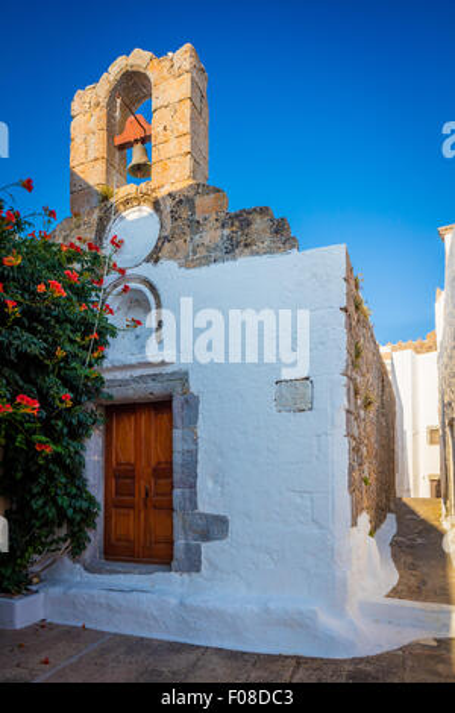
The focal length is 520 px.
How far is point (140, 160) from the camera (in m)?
5.168
